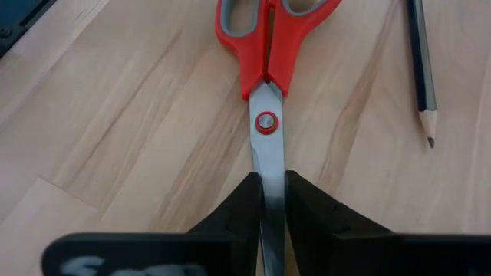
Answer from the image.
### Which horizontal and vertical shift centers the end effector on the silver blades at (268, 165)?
0.2 centimetres to the left / 1.0 centimetres up

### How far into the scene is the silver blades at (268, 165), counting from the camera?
About 10.2 centimetres

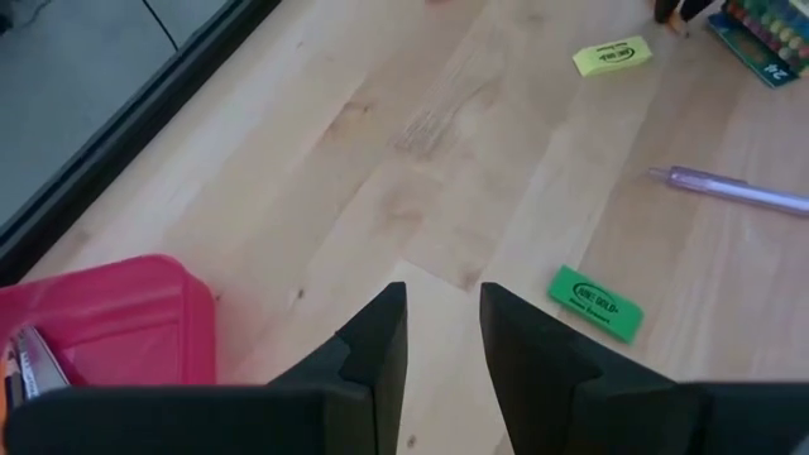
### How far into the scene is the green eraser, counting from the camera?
About 21.8 centimetres

